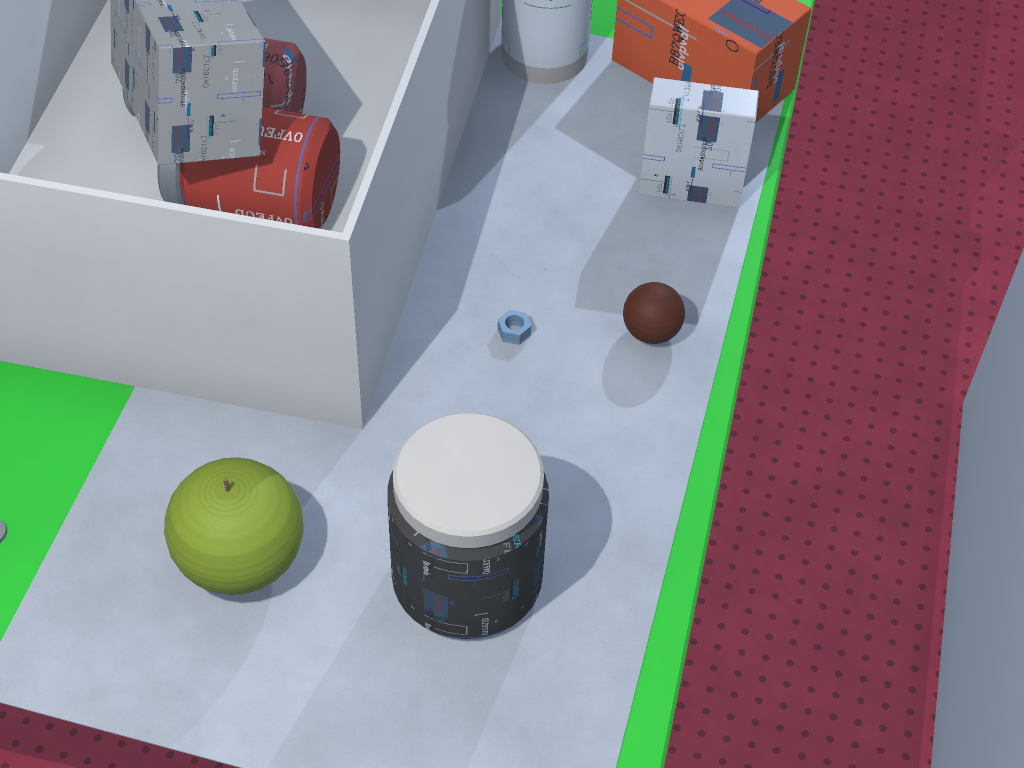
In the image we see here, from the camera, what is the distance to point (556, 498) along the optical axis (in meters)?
1.00

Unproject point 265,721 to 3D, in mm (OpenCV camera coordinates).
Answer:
(-134, 184, 908)

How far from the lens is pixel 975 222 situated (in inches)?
80.42

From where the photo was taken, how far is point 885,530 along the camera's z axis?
176.0cm

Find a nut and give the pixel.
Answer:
(514,320)

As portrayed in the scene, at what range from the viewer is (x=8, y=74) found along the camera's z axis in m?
1.13

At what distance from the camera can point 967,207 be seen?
2.06m

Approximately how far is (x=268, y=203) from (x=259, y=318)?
0.14m

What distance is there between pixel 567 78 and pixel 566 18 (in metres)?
0.06

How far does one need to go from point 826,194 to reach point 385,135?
1211 mm

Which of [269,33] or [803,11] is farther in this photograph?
[269,33]

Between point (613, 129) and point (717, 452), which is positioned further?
point (613, 129)

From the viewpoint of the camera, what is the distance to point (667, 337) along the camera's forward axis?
106.1 cm

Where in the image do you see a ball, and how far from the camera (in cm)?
(654, 312), 105.1 cm

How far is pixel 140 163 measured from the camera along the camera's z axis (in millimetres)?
1165

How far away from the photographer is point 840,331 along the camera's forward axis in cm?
192.9

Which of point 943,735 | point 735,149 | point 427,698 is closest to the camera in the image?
point 427,698

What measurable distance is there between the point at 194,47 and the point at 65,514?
286mm

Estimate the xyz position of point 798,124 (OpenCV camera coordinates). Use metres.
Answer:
(0.368, -0.333, 2.142)
